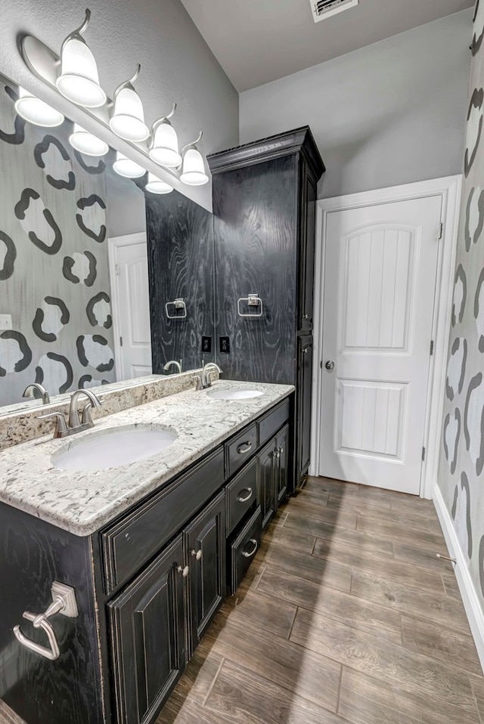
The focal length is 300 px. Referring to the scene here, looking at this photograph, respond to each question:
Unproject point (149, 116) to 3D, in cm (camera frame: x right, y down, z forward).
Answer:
(-48, -127, 155)

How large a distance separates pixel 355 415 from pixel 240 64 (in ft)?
8.70

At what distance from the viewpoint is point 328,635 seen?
1.19 m

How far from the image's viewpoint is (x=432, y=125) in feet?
6.17

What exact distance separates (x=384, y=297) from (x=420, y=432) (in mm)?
985

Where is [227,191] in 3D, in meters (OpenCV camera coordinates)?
(-0.10, -1.16, 2.03)

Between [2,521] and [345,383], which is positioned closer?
[2,521]

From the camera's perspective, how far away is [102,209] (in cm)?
127

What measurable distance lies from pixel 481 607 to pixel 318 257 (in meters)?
2.08

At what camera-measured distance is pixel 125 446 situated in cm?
117

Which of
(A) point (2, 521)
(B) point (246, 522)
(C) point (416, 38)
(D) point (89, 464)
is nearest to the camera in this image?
(A) point (2, 521)

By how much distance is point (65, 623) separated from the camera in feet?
2.30

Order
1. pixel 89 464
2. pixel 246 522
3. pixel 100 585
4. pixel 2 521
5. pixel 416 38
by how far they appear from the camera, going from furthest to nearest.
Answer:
pixel 416 38 → pixel 246 522 → pixel 89 464 → pixel 2 521 → pixel 100 585

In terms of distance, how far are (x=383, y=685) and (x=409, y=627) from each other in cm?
29

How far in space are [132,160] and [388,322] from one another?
183 centimetres

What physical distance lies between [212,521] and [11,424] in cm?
75

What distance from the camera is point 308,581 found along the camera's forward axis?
56.9 inches

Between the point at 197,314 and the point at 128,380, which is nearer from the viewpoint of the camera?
the point at 128,380

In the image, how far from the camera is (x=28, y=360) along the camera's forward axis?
1.03 metres

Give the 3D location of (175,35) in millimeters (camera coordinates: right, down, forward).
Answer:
(-371, -1809, 1663)

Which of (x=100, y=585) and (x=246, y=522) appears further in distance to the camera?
(x=246, y=522)

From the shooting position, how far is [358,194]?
6.86ft

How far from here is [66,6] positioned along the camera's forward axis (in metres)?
1.09
